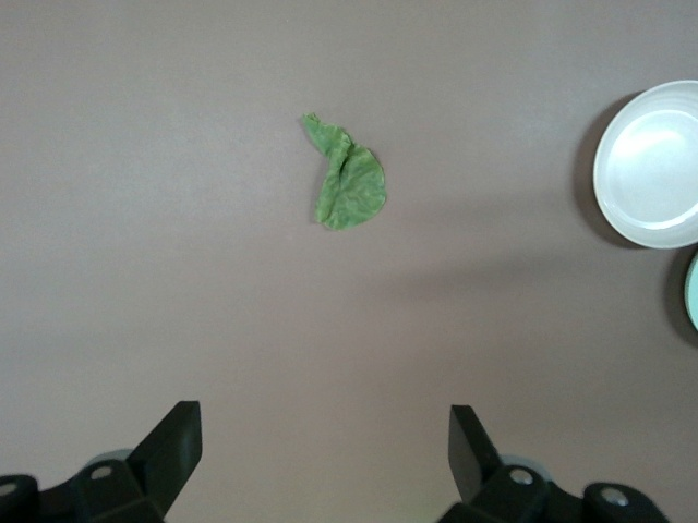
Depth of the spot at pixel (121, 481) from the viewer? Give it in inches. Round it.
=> 4 inches
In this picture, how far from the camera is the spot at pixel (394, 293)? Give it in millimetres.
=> 561 millimetres
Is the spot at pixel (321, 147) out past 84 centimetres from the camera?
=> no
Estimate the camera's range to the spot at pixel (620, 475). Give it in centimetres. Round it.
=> 61 centimetres
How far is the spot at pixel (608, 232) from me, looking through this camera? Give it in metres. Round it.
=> 0.55 metres
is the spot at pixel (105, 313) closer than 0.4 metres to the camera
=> no
